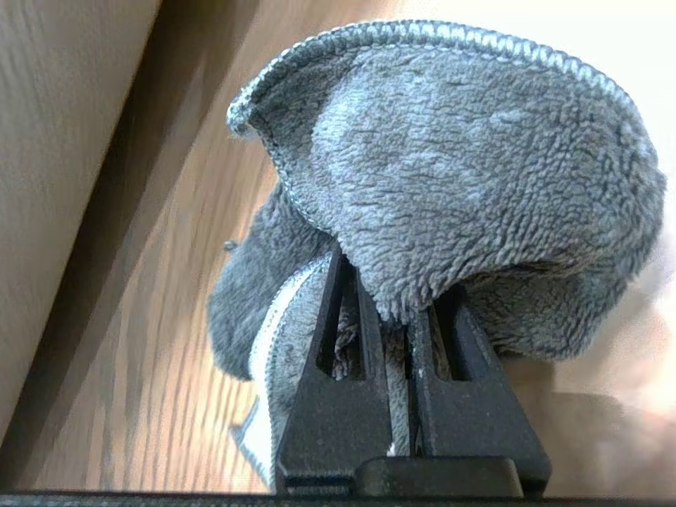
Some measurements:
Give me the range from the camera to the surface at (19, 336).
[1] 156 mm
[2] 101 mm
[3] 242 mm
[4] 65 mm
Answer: 3
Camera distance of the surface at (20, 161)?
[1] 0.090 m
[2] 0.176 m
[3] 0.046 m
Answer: 2
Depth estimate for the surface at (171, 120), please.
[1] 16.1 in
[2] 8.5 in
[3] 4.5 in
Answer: 2
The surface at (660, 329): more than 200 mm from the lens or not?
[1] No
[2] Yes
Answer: 1
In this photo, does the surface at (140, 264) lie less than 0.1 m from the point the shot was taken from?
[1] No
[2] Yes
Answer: 1
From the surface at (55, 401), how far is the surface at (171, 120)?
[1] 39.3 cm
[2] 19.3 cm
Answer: 2
